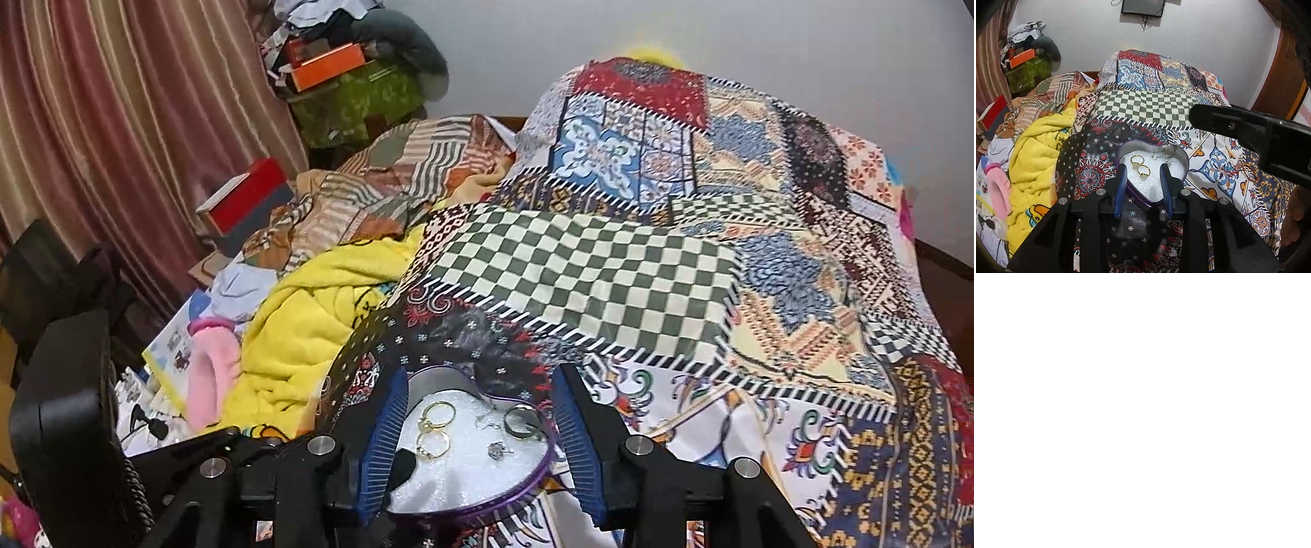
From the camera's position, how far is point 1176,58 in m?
1.286

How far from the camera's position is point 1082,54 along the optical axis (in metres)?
1.133

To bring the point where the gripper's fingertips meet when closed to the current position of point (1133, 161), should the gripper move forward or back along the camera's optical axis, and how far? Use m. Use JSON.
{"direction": "forward", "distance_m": 0.048}

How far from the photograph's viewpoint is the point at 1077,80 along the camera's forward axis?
0.747 metres

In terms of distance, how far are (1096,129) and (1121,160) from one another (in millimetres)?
88

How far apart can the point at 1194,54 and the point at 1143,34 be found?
63.1cm

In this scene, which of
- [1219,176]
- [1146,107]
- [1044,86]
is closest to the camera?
[1219,176]

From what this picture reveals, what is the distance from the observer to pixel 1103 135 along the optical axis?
0.220m

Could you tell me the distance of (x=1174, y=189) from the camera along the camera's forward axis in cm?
8.3

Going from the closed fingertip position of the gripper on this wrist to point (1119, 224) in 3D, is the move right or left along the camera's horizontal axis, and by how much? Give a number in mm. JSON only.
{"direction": "left", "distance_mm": 30}

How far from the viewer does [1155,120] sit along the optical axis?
27.3 centimetres

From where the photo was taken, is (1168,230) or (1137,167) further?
(1137,167)

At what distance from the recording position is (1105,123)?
0.776 feet

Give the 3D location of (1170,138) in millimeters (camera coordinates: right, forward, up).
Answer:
(53, 258, -6)

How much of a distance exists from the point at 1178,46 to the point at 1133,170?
150.0 cm

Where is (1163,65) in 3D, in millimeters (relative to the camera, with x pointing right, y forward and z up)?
(109, 645, 390)

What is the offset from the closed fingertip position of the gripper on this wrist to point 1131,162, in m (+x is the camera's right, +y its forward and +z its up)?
(-0.016, 0.044, -0.003)

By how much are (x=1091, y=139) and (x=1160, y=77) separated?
19.93 inches

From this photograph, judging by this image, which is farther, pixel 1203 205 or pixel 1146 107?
pixel 1146 107

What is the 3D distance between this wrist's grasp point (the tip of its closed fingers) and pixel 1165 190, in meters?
0.046

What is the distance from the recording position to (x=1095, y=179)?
17.4 centimetres

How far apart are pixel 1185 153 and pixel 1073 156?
197mm

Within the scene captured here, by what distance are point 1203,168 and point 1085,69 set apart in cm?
158.6

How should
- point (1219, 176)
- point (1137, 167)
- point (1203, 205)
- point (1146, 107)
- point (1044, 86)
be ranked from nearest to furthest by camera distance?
point (1203, 205), point (1137, 167), point (1219, 176), point (1146, 107), point (1044, 86)

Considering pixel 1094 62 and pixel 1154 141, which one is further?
pixel 1094 62

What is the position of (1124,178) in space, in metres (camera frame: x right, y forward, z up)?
(-0.016, 0.103, -0.036)

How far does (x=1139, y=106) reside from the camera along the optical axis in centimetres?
28.5
